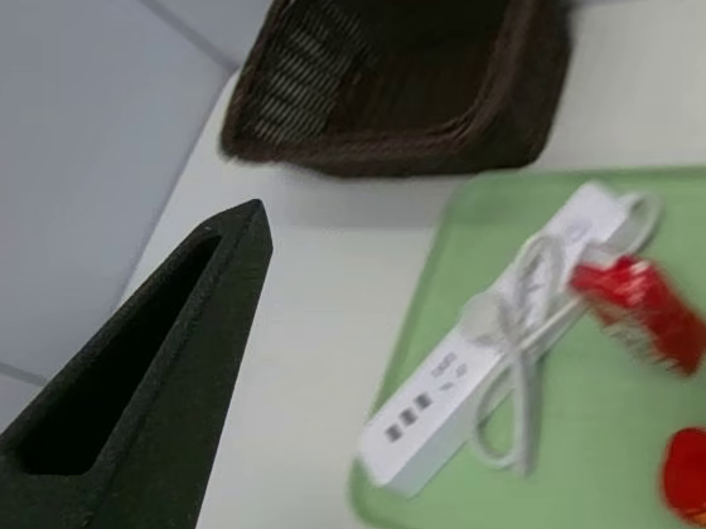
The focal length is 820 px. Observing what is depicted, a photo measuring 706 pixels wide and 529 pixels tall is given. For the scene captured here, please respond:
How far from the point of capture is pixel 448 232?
24.40 inches

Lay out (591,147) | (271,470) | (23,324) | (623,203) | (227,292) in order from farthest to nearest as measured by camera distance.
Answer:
(23,324), (271,470), (591,147), (623,203), (227,292)

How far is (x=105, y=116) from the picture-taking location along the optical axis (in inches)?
35.52

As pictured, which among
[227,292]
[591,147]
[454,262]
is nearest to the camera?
[227,292]

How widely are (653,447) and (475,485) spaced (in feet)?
0.39

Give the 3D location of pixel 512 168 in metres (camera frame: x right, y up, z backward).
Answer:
(0.120, 0.072, -0.604)

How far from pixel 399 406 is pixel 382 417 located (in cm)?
1.4

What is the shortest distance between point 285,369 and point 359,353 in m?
0.08

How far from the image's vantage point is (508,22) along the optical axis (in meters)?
0.52

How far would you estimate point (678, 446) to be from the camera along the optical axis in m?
0.40

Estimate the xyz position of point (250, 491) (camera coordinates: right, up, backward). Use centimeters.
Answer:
(-7.4, -17.3, -64.7)

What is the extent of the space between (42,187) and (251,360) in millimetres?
303

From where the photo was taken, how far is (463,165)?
608 mm

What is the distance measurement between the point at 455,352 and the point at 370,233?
0.19m

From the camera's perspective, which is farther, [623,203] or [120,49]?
[120,49]

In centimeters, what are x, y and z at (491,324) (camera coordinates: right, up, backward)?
(8.5, -3.6, -49.2)

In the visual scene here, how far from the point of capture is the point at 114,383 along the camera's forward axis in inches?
3.62

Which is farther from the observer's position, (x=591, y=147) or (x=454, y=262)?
(x=454, y=262)

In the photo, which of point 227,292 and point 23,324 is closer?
point 227,292

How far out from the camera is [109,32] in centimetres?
90.0

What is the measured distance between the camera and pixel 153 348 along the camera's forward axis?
97 millimetres

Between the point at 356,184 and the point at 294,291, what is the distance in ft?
0.35

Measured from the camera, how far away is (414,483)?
0.52 metres
